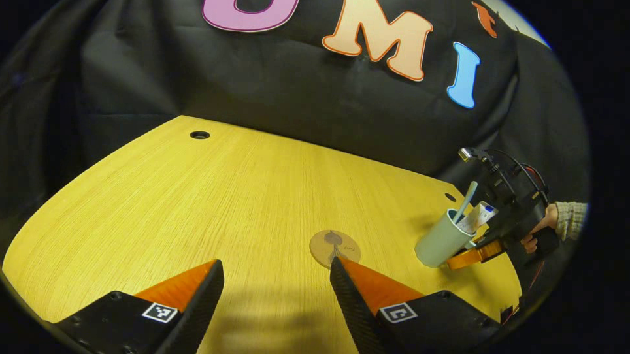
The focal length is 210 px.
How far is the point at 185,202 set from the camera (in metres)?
0.273

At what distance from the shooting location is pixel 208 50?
422 mm

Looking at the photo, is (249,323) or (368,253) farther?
(368,253)

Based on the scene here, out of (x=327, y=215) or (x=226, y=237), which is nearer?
(x=226, y=237)

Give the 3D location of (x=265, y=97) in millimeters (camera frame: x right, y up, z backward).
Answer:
(-134, 259, -546)

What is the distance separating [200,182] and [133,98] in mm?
433

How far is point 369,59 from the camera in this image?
51.0 centimetres

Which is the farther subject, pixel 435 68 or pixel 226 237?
pixel 435 68

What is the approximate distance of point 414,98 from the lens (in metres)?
0.596

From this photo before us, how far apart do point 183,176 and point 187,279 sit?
28.6 centimetres

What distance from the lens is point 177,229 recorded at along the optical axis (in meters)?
0.226

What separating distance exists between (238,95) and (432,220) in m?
0.667

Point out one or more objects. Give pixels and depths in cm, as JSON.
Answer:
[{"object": "worktop", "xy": [227, 197], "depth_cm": 32.2}, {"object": "cup", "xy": [442, 240], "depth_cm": 30.6}, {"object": "coaster", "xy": [334, 247], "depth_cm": 30.9}]

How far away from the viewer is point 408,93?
0.583 m

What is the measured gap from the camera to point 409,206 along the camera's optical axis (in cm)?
51.8

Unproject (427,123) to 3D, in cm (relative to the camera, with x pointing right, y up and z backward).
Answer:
(40.9, 21.2, -65.2)

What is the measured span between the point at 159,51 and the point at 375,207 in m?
0.758

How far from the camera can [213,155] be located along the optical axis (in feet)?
1.359
